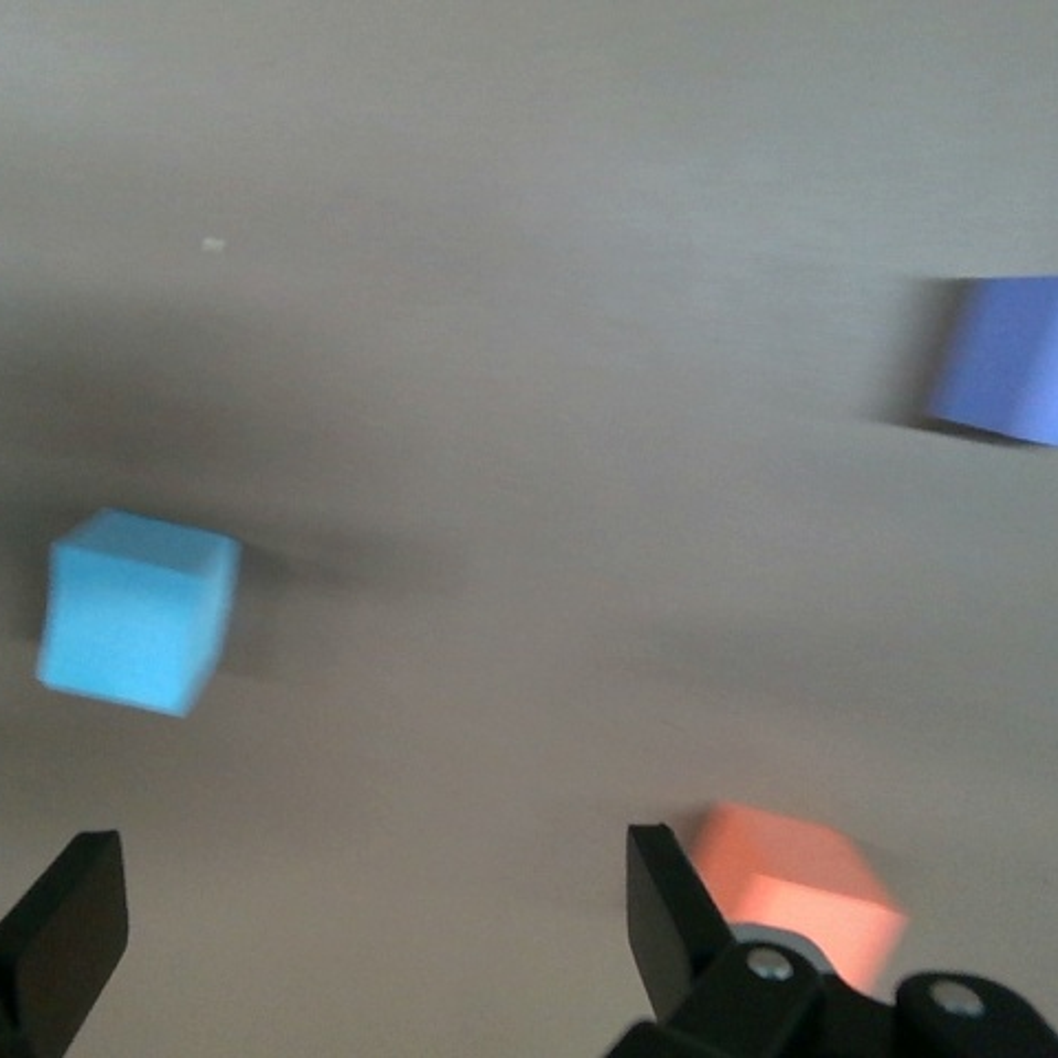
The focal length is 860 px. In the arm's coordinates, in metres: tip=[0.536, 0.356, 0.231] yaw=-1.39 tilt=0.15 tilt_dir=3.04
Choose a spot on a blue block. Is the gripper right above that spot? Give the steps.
Blue block: at (142, 585)
Spot straight below the gripper: (424, 529)
Error right in the picture ~ -0.111 m
Error up in the picture ~ -0.008 m
Picture right, in the arm's axes = (cos(yaw), sin(yaw)) = (cos(-1.39), sin(-1.39)) = (0.180, -0.984)
Picture up, in the arm's axes = (-sin(yaw), cos(yaw)) = (0.984, 0.180)
Move = error right * picture right + error up * picture up = -0.111 * (0.180, -0.984) + (-0.008) * (0.984, 0.180) = (-0.028, 0.108) m
New position = tip + move = (0.536, 0.356) + (-0.028, 0.108) = (0.508, 0.464) m
Distance to move = sqrt((-0.028)**2 + 0.108**2) = 0.112 m
Lined up (within 0.02 m)? 0.112 >= 0.02, so no
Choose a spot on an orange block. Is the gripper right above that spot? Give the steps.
Orange block: at (783, 871)
Spot straight below the gripper: (424, 529)
Error right in the picture ~ 0.162 m
Error up in the picture ~ -0.152 m
Picture right, in the arm's axes = (cos(yaw), sin(yaw)) = (cos(-1.39), sin(-1.39)) = (0.180, -0.984)
Picture up, in the arm's axes = (-sin(yaw), cos(yaw)) = (0.984, 0.180)
Move = error right * picture right + error up * picture up = 0.162 * (0.180, -0.984) + (-0.152) * (0.984, 0.180) = (-0.120, -0.187) m
New position = tip + move = (0.536, 0.356) + (-0.120, -0.187) = (0.416, 0.169) m
Distance to move = sqrt((-0.120)**2 + (-0.187)**2) = 0.222 m
Lined up (within 0.02 m)? 0.222 >= 0.02, so no
